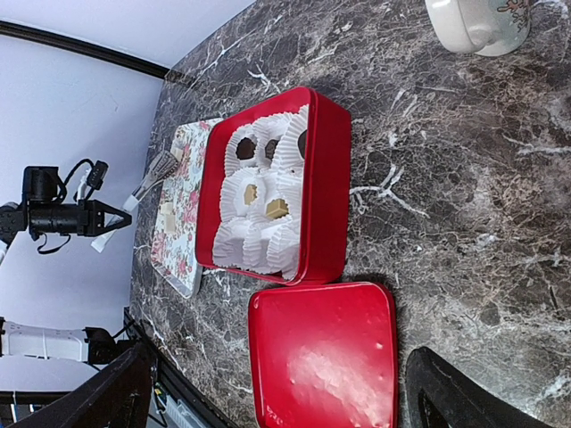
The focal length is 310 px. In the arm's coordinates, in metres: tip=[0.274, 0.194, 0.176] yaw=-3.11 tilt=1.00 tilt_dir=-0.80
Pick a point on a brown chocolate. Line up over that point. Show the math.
Brown chocolate: at (246, 146)
Going straight down, the gripper lands at: (436, 314)
Gap right in the picture ≈ -0.218 m
Gap up in the picture ≈ 0.204 m
Picture right, in the arm's axes = (cos(yaw), sin(yaw)) = (cos(-3.11), sin(-3.11)) = (-1.000, -0.032)
Picture up, in the arm's axes = (-sin(yaw), cos(yaw)) = (0.032, -1.000)
Move = gap right * picture right + gap up * picture up = -0.218 * (-1.000, -0.032) + 0.204 * (0.032, -1.000) = (0.225, -0.197) m
New position = tip + move = (0.274, 0.194) + (0.225, -0.197) = (0.499, -0.003) m
Length of the move = sqrt(0.225^2 + (-0.197)^2) = 0.299 m
Lined up before the move (within 0.02 m)? 0.299 >= 0.02, so no
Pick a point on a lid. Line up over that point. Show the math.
Lid: at (324, 339)
Going straight down, the gripper lands at: (436, 314)
Gap right in the picture ≈ -0.112 m
Gap up in the picture ≈ -0.026 m
Picture right, in the arm's axes = (cos(yaw), sin(yaw)) = (cos(-3.11), sin(-3.11)) = (-1.000, -0.032)
Picture up, in the arm's axes = (-sin(yaw), cos(yaw)) = (0.032, -1.000)
Move = gap right * picture right + gap up * picture up = -0.112 * (-1.000, -0.032) + (-0.026) * (0.032, -1.000) = (0.111, 0.030) m
New position = tip + move = (0.274, 0.194) + (0.111, 0.030) = (0.385, 0.224) m
Length of the move = sqrt(0.111^2 + 0.030^2) = 0.115 m
Lined up before the move (within 0.02 m)? 0.115 >= 0.02, so no
